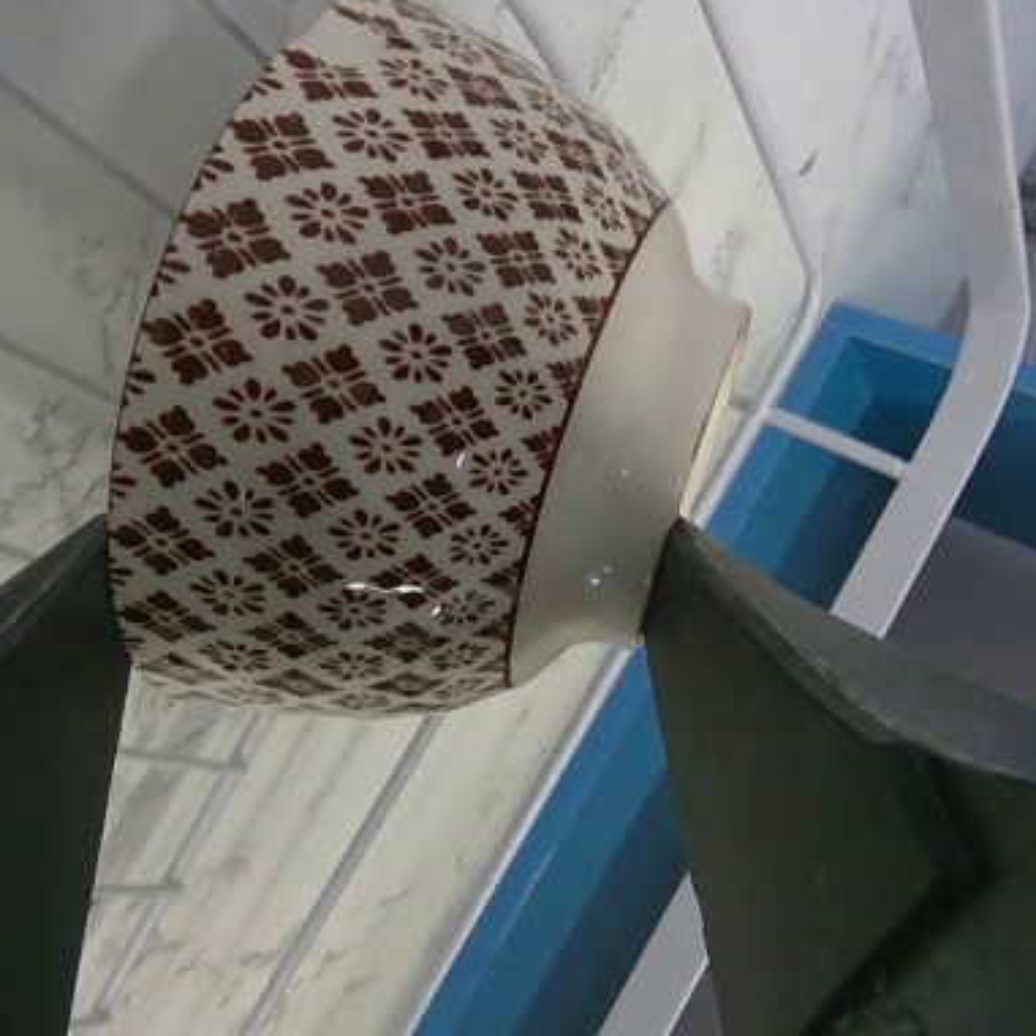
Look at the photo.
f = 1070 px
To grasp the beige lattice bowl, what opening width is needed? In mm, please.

71 millimeters

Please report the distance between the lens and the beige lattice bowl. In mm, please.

120 millimeters

